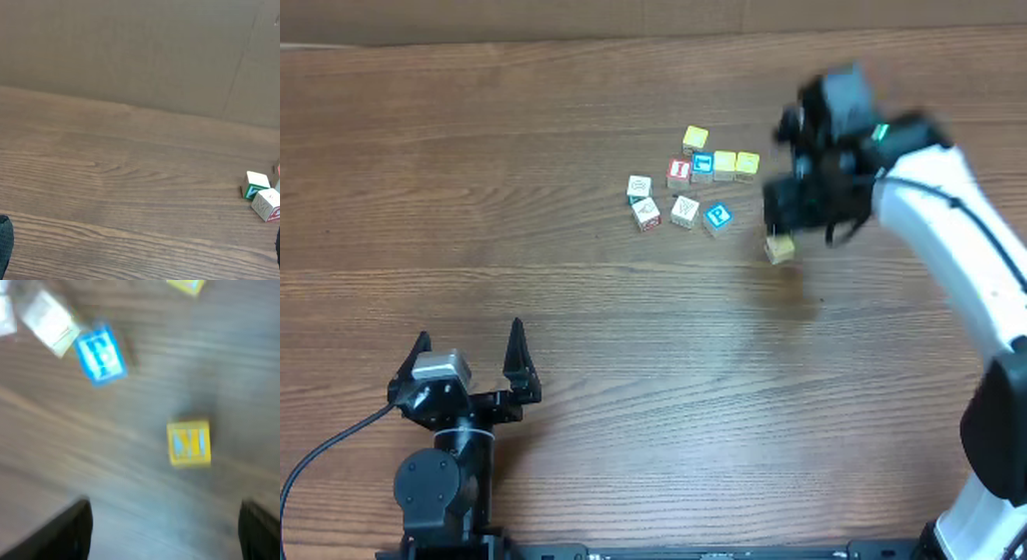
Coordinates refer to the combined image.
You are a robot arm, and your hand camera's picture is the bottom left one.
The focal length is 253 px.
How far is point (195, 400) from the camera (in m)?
0.221
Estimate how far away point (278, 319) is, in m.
0.203
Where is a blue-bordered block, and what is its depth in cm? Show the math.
Position in the image: (102, 354)
Edge pixels: (89, 331), (111, 381)
Apparent span = √((111 − 89)² + (381 − 331)²) = 55 px
Real span ≈ 4.1 cm
Distance = focal length × real span / apparent span = 253 × 4.1 / 55 = 18.9 cm
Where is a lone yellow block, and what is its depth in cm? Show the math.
Position in the image: (189, 442)
Edge pixels: (187, 421), (190, 466)
Apparent span = √((190 − 187)² + (466 − 421)²) = 45 px
Real span ≈ 3.5 cm
Distance = focal length × real span / apparent span = 253 × 3.5 / 45 = 19.7 cm
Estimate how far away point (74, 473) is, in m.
0.249
